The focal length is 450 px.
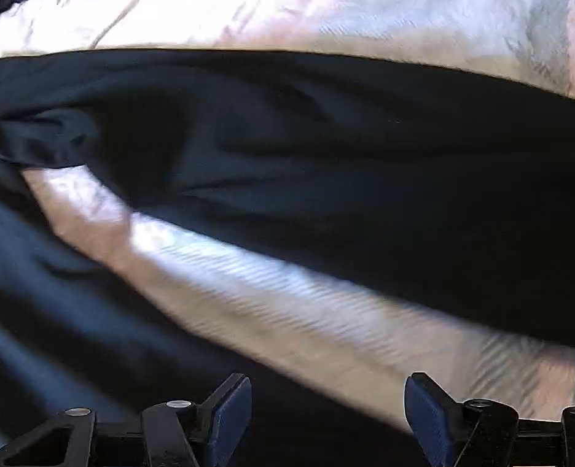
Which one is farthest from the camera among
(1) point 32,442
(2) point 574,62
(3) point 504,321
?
(2) point 574,62

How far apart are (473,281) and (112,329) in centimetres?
22.5

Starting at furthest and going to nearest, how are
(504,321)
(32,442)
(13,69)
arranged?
(13,69)
(504,321)
(32,442)

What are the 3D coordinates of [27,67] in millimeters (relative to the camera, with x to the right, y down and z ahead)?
(-386, -253, 566)

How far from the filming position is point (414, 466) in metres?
0.196

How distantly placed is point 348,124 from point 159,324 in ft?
0.614

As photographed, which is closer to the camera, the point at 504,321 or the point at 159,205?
the point at 504,321

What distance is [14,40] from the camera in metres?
0.687

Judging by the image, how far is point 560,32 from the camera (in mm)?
342

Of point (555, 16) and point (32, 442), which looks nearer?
point (32, 442)

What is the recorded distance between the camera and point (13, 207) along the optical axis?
1.188ft

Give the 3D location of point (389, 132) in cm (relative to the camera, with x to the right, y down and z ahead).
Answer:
(6.9, -7.0, 30.4)

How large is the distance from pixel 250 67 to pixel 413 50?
0.145 metres

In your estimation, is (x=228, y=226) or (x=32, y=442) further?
(x=228, y=226)

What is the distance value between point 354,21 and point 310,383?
35.4 centimetres

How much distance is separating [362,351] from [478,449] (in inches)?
6.77

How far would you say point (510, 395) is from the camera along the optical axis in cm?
20.5

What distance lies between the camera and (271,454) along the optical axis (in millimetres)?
216

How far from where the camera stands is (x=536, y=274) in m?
0.231

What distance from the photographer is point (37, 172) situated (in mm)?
394

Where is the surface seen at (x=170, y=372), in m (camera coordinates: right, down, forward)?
(-0.069, 0.080, 0.252)

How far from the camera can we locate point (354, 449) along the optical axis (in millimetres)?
208

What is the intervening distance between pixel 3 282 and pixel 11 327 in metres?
0.051
